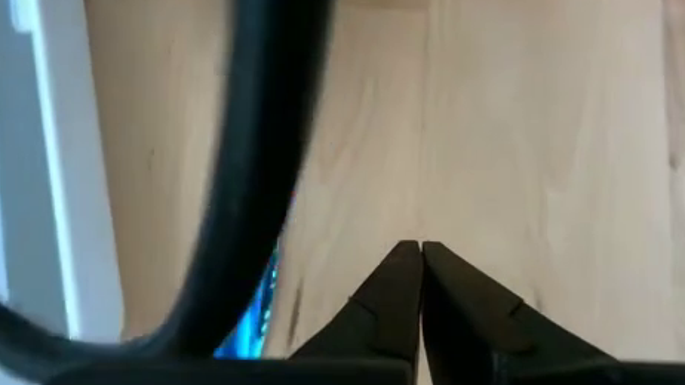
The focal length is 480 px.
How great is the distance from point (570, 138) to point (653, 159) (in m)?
0.033

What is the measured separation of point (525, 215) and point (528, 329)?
0.124 m

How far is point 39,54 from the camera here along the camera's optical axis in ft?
0.630

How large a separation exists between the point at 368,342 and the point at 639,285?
0.512 feet

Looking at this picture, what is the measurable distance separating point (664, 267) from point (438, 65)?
115mm

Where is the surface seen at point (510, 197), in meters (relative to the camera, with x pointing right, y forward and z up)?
(0.064, 0.181, -0.002)

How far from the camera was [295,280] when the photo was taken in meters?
0.181

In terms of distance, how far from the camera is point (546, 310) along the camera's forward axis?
0.175m

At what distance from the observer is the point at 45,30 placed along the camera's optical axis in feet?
0.634

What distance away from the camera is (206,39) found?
0.643ft

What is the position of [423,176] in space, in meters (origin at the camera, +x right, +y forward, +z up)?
(0.031, 0.184, 0.006)

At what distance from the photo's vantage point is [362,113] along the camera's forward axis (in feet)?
0.619

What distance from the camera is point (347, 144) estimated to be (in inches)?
7.37

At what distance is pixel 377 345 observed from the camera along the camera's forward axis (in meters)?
0.061

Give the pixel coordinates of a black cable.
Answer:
(252, 132)
